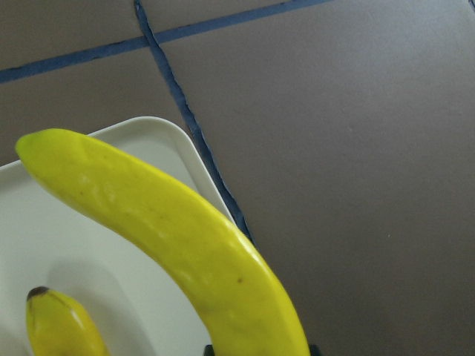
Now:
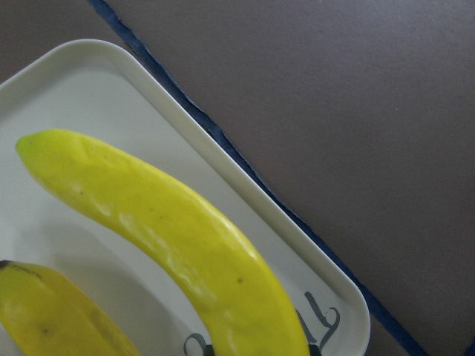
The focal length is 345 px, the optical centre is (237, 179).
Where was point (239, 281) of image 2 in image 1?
moved
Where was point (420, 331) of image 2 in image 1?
out of view
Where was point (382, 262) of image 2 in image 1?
out of view
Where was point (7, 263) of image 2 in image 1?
[46, 290]
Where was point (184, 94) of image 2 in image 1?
[221, 178]
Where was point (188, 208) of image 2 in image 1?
moved
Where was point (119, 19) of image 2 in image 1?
[187, 103]
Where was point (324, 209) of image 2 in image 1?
[308, 305]
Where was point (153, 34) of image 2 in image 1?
[210, 122]
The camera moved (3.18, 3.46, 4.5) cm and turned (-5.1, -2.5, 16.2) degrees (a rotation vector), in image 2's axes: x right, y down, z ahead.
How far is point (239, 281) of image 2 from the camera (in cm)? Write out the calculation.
Match in image 1: it moved, so can't triangulate
Estimated depth ≈ 12.2 cm
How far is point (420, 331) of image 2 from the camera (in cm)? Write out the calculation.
Match in image 1: out of view, so can't triangulate
Estimated depth ≈ 23.3 cm
